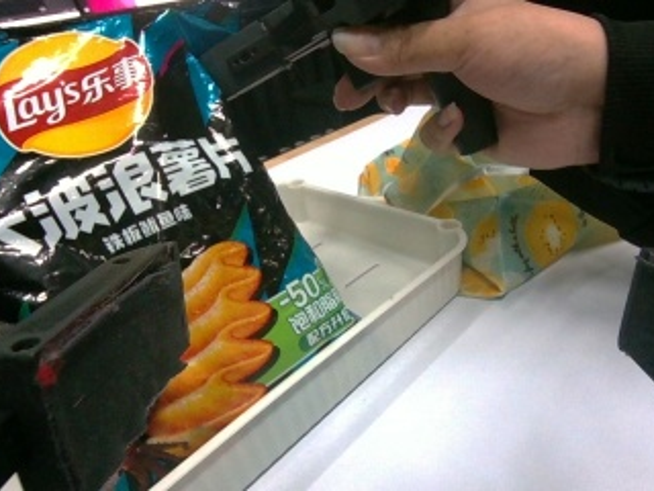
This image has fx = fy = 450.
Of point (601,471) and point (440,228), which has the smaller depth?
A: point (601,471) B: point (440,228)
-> A
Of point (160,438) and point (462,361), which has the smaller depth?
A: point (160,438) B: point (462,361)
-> A
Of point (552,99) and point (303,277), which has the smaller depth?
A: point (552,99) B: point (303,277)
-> A
